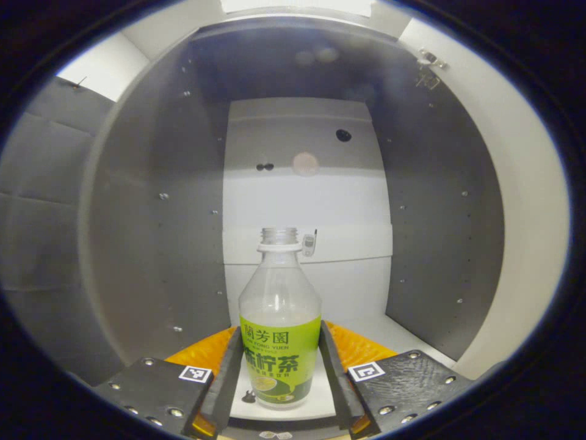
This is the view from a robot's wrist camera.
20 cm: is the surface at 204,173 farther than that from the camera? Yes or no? yes
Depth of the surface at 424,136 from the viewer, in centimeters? Around 25.9 cm.
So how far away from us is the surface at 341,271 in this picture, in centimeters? Close to 40.8 cm.
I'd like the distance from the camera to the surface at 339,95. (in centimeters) It's roughly 42.1 cm from the lens.
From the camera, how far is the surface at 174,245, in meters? The depth is 0.199 m.
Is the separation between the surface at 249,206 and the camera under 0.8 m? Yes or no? yes
